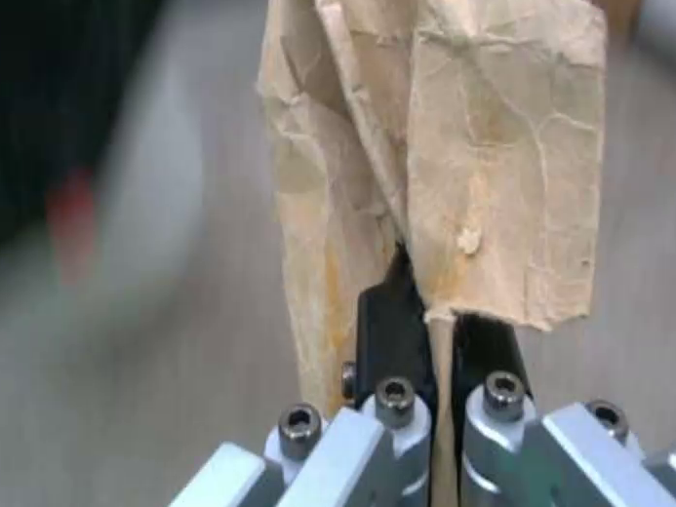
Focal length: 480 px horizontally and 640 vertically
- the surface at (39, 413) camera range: 0.494 m
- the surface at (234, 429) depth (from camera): 0.490 m
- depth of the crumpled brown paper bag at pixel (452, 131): 0.109 m
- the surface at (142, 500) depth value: 0.448 m
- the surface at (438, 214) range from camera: 0.109 m
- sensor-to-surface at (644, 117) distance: 0.883 m
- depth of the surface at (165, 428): 0.490 m
